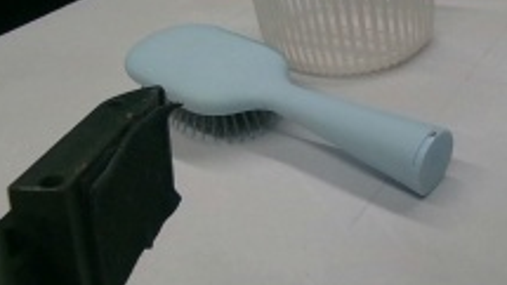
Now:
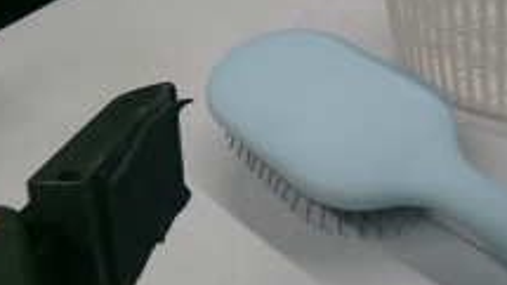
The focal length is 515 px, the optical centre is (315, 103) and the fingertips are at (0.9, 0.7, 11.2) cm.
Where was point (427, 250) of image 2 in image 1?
[273, 145]
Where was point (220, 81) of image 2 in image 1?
[136, 55]
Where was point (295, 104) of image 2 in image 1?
[185, 61]
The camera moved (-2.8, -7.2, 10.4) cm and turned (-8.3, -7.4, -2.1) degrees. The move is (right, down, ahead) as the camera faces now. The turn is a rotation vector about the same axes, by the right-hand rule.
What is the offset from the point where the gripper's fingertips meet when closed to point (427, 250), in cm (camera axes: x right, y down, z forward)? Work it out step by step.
Match in image 1: (273, 145)
Lens distortion: small
With the camera's turn undone = (273, 145) rotated by (8.3, 7.4, 2.1) degrees = (340, 70)
Disparity in y = 70 - 250 = -180 px
Pixels from centre = 70 - 103 = -33 px
Depth = (focal length * move down - pixels from centre * move ahead) / disparity = (515 * (-7.2) - (-33) * 10.4) / (-180) = (-3708 - (-343.2)) / (-180) = -3364.8 / (-180) = 18.7 cm
Right of the camera = (x - centre x) * depth / focal length = (427 - 315) * 18.7 / 515 = 4.1 cm
Down from the camera = (y - centre y) * depth / focal length = (250 - 103) * 18.7 / 515 = 5.3 cm
From the fingertips = (right, down, depth) - fingertips = (4.1, 5.3, 18.7) - (0.9, 0.7, 11.2) = (3.2, 4.6, 7.5) cm
Would closing now pinch that exact spot? no
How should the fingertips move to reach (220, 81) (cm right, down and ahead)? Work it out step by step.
Match in image 1: (136, 55)
Lens distortion: small
With the camera's turn undone = (136, 55) rotated by (8.3, 7.4, 2.1) degrees = (208, -24)
Disparity in y = -24 - 81 = -105 px
Pixels from centre = -24 - 103 = -127 px
Depth = (focal length * move down - pixels from centre * move ahead) / disparity = (515 * (-7.2) - (-127) * 10.4) / (-105) = (-3708 - (-1320.8)) / (-105) = -2387.2 / (-105) = 22.7 cm
Right of the camera = (x - centre x) * depth / focal length = (220 - 315) * 22.7 / 515 = -4.2 cm
Down from the camera = (y - centre y) * depth / focal length = (81 - 103) * 22.7 / 515 = -1.0 cm
From the fingertips = (right, down, depth) - fingertips = (-4.2, -1.0, 22.7) - (0.9, 0.7, 11.2) = (-5.1, -1.7, 11.5) cm
Would closing now pinch that exact spot? no
